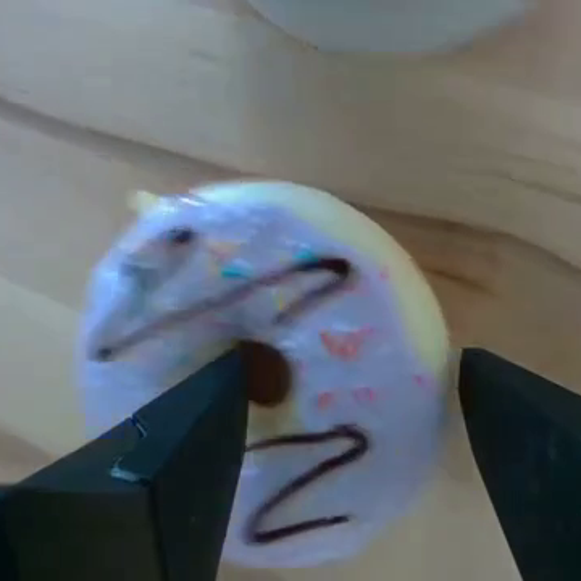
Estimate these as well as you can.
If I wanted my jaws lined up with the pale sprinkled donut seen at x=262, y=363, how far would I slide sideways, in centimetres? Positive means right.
-2.1
